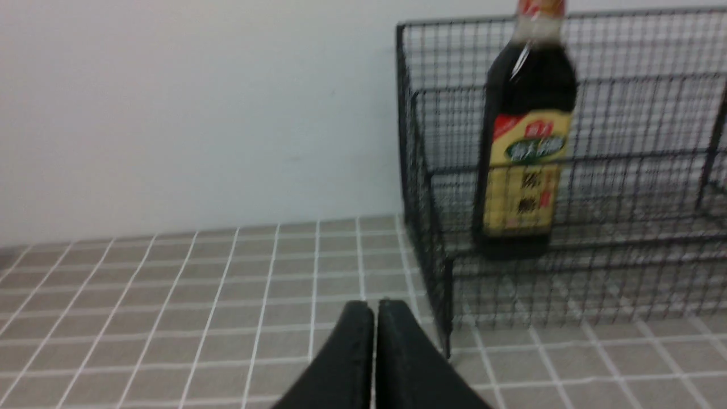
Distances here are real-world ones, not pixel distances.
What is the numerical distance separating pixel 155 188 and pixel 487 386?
413 millimetres

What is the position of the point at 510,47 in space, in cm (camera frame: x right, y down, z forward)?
(11.1, -12.6, 39.6)

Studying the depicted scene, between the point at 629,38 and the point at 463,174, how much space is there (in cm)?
22.7

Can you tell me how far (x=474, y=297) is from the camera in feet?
1.593

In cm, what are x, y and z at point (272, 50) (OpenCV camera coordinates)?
(-9.5, -16.3, 52.2)

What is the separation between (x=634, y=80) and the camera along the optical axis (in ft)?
1.908

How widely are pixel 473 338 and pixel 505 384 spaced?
53 millimetres

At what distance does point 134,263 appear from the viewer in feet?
1.841

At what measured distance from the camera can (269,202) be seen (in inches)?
23.92

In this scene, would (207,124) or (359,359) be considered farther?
(207,124)

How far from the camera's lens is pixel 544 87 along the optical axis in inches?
15.54

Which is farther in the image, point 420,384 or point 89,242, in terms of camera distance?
point 89,242

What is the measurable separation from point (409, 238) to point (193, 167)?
255 mm

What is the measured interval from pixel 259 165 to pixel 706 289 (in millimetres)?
467

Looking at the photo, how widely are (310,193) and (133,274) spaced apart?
21.0 cm

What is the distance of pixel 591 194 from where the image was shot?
2.093 ft

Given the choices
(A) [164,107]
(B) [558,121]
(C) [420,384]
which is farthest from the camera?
(A) [164,107]

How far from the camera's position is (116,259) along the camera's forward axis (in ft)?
1.867

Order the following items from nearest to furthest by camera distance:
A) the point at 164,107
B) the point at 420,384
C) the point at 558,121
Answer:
the point at 420,384, the point at 558,121, the point at 164,107

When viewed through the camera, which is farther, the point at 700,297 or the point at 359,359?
the point at 700,297

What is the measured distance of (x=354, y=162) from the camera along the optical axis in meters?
0.594

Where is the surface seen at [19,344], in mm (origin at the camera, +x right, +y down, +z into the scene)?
(-309, 119, 458)

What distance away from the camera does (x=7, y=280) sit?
543mm
